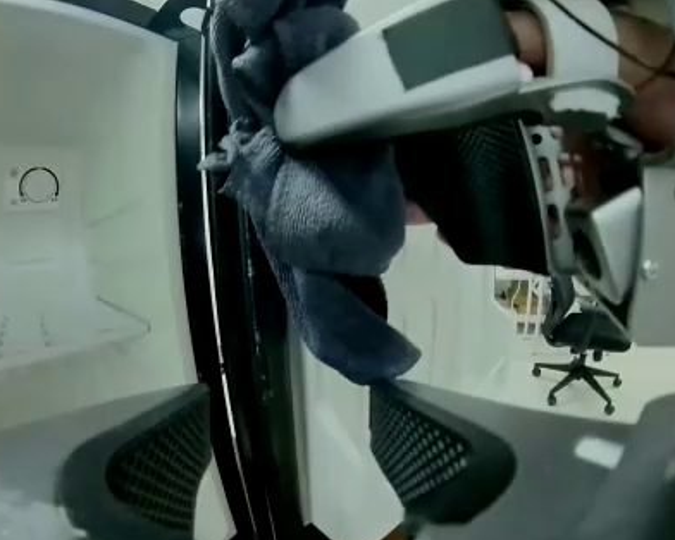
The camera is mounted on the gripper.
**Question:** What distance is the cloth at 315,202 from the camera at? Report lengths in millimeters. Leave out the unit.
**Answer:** 99

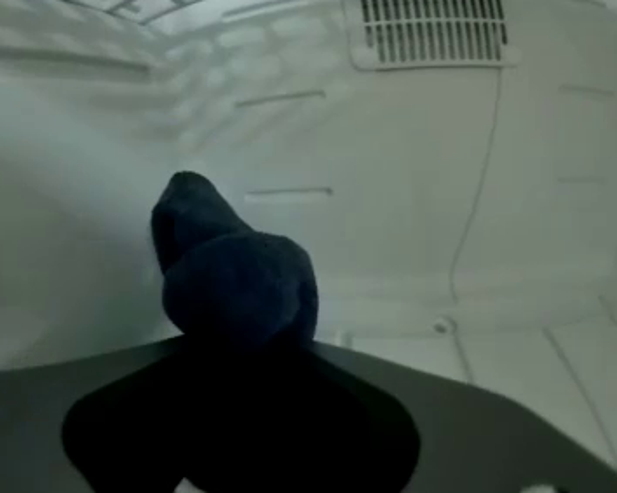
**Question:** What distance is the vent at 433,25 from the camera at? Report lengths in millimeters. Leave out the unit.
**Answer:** 118

